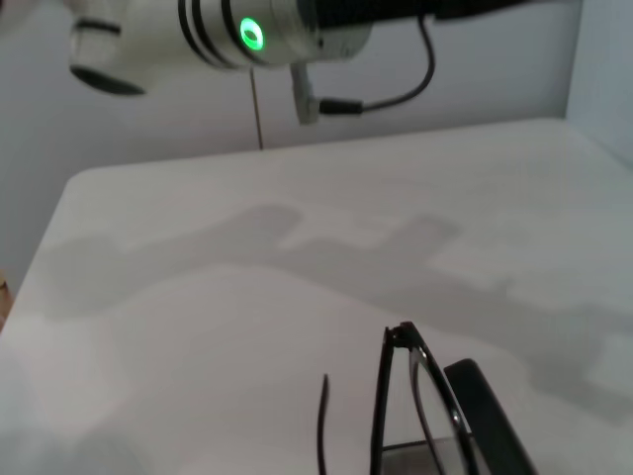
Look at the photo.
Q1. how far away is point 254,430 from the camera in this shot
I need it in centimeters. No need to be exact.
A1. roughly 37 cm

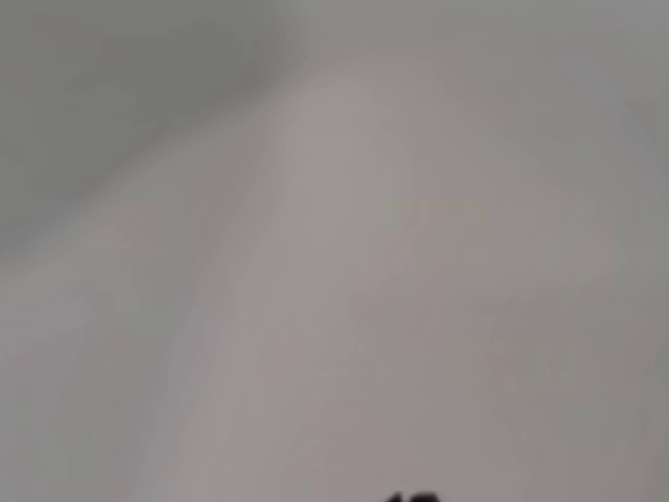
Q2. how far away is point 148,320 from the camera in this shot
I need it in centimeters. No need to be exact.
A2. roughly 29 cm

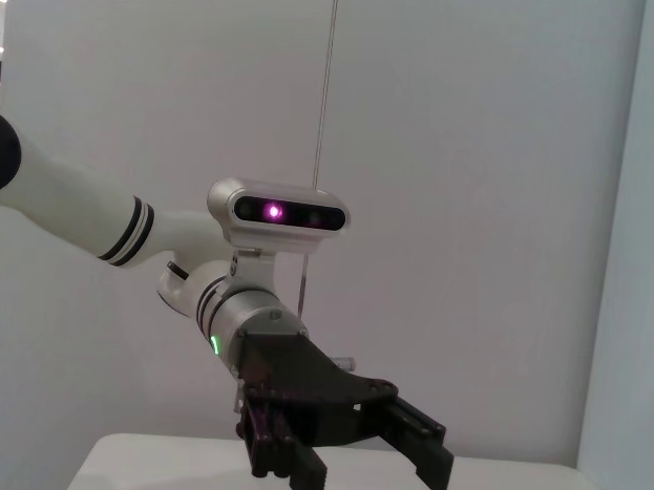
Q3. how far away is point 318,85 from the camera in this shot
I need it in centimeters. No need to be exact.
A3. roughly 72 cm

